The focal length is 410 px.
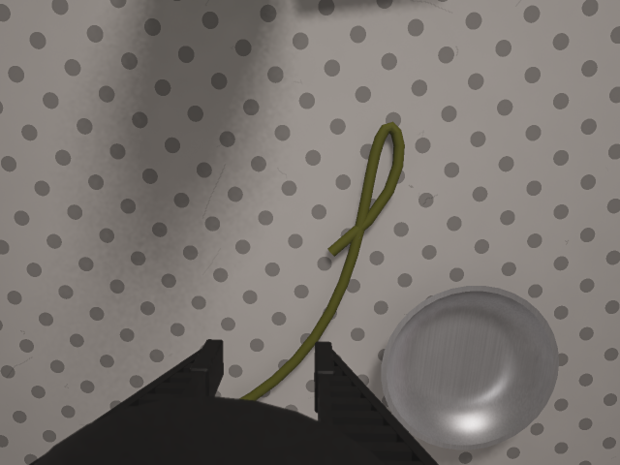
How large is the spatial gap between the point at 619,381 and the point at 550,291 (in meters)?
0.073

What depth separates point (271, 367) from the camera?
24.1 cm

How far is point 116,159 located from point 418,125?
0.160m

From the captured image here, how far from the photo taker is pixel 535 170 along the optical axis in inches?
8.72

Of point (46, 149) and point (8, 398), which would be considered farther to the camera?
point (8, 398)

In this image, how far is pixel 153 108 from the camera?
21.4 cm

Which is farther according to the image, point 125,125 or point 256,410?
point 125,125

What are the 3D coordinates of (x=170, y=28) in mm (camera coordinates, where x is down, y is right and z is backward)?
(-102, -70, -208)

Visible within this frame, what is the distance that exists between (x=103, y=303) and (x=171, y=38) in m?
0.148

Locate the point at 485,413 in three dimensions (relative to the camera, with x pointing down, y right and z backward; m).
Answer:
(0.104, 0.101, -0.237)

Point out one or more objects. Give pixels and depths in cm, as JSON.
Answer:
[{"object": "bowl", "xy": [470, 367], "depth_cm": 23.8}]

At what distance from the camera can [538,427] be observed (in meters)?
0.249

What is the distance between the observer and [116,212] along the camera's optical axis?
224 mm

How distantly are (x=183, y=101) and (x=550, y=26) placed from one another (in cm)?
19.1

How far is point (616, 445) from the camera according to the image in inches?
9.92

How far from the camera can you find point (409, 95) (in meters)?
0.214

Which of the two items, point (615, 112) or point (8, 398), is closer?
point (615, 112)

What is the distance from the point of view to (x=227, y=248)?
0.748 ft
